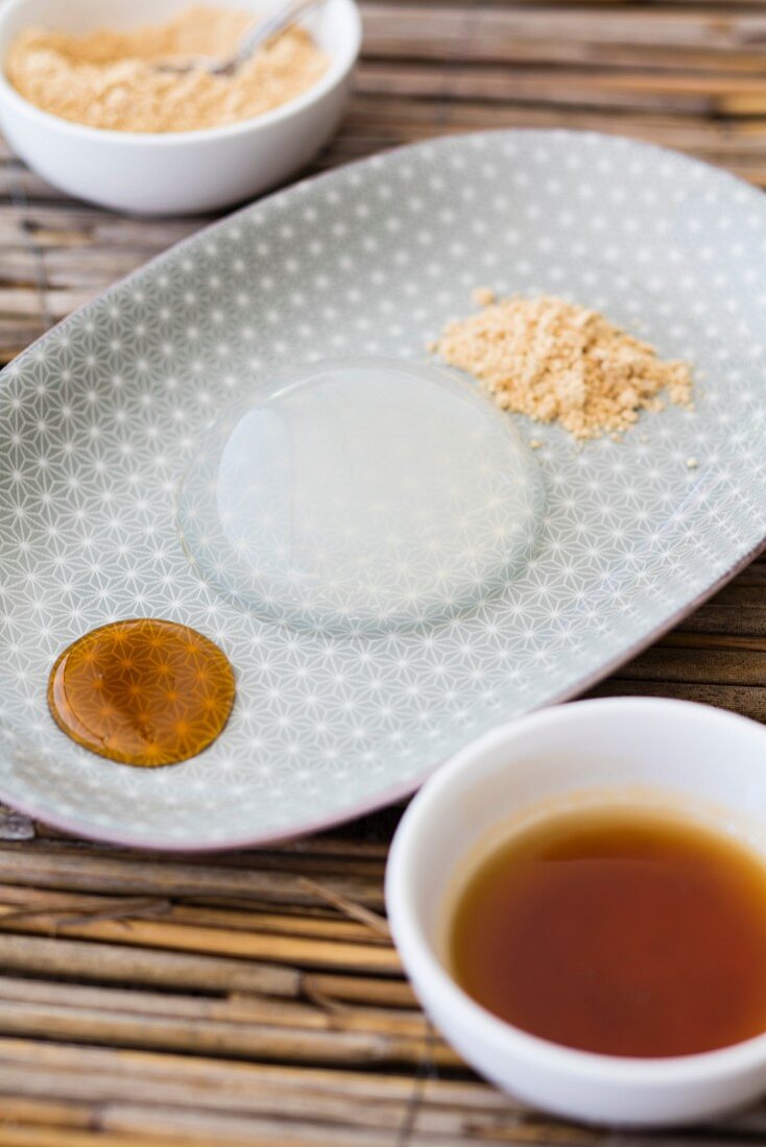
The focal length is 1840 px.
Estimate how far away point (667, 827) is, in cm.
32.6
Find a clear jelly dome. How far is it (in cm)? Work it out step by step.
Position in the image: (362, 499)
Endpoints: (180, 513), (541, 485)
Size in the image = √((541 - 180)² + (513 - 485)²) = 362 px
Actual size ≈ 7.5 cm
Distance from the camera = focal length × actual size / size in the image = 1840 × 7.5 / 362 = 38.1 cm
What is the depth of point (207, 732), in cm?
34.5
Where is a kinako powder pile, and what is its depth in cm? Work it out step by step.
Position in the image: (561, 364)
Endpoints: (445, 330), (690, 400)
Size in the image = √((690 - 445)² + (400 - 330)²) = 255 px
Actual size ≈ 5.6 cm
Distance from the camera = focal length × actual size / size in the image = 1840 × 5.6 / 255 = 40.4 cm
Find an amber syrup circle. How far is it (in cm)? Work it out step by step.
Position in the image: (143, 692)
Endpoints: (48, 690), (235, 690)
Size in the image = 235 - 48 = 187 px
Actual size ≈ 3.5 cm
Distance from the camera = focal length × actual size / size in the image = 1840 × 3.5 / 187 = 34.4 cm
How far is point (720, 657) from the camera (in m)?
0.37
